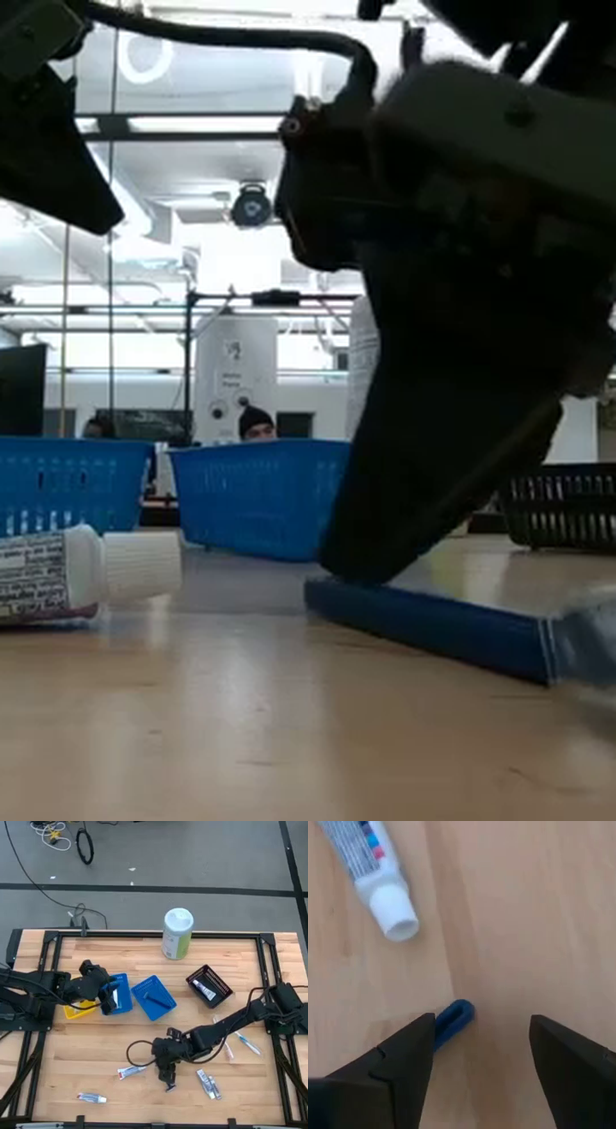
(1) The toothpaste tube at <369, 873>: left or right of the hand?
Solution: left
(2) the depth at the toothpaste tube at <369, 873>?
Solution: 116 mm
